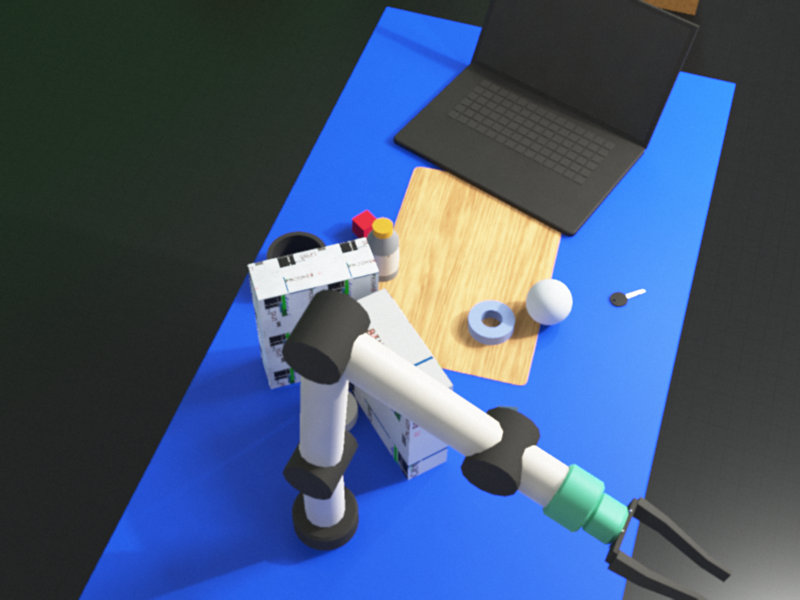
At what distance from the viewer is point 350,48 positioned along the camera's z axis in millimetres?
3434

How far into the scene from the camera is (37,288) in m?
2.879

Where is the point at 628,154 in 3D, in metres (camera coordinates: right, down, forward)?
(0.376, -0.239, 1.891)

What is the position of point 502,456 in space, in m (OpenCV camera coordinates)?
(0.107, 0.163, 1.196)

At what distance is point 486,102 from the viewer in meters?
1.960

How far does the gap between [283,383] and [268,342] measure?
107 millimetres

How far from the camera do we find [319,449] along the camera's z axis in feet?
4.251

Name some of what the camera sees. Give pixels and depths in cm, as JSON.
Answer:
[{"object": "key", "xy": [622, 298], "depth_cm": 172.3}]

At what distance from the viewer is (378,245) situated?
1.677m

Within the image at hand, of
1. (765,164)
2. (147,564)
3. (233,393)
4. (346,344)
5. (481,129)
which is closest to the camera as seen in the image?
(346,344)

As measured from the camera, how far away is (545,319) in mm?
1656

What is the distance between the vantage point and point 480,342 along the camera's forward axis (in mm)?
1672

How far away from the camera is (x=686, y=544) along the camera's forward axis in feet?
4.050

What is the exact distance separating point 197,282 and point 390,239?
131.8 cm

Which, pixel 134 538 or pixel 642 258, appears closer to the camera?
pixel 134 538

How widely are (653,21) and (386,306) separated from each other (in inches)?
27.92

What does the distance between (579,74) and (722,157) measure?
54.91 inches

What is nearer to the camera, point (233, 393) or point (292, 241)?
point (233, 393)
